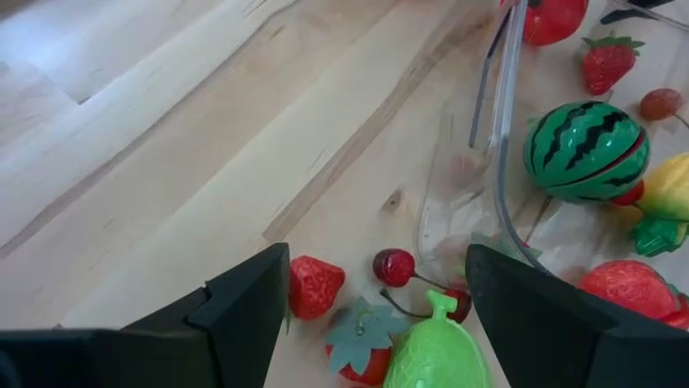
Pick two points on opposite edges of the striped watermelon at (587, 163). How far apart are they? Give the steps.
True size ≈ 5.7 cm
Edge pixels: (587, 101), (587, 201)
Apparent size = 201 - 101 = 100 px
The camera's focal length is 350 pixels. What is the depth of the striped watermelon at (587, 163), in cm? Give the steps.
Depth = focal length * true size / apparent size = 350 * 5.7 / 100 = 19.9 cm
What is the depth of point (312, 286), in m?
0.17
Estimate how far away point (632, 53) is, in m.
0.26
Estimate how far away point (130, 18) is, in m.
0.23
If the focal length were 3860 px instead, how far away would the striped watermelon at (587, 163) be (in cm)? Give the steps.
Depth = focal length * true size / apparent size = 3860 * 5.7 / 100 = 220.0 cm
